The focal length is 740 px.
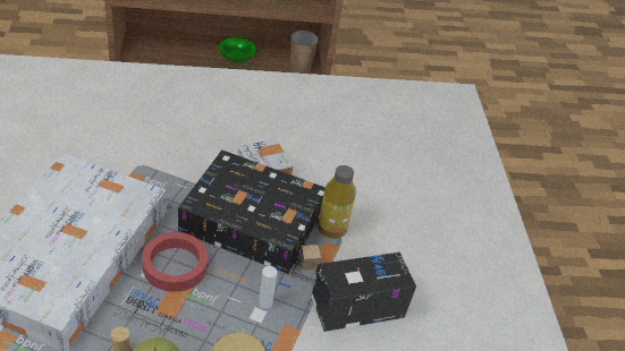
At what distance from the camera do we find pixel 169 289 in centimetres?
112.2

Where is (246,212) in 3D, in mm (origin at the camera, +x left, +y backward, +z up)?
(106, -1189, -59)

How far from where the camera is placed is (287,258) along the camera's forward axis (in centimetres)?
115.7

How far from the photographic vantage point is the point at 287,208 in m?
1.21

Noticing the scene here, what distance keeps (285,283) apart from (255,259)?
6.4 cm

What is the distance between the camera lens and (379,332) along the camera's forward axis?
3.685 feet

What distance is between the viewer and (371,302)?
109.0cm

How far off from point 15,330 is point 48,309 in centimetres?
7.1

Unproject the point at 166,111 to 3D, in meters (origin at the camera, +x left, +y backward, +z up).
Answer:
(0.284, -1.436, 0.124)

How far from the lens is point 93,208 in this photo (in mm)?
1154

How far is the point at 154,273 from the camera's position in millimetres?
1117

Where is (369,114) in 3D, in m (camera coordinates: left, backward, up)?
(-0.114, -1.509, 0.122)

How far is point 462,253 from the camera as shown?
1266 millimetres

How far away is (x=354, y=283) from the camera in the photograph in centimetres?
108.0

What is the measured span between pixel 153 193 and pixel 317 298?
0.32m
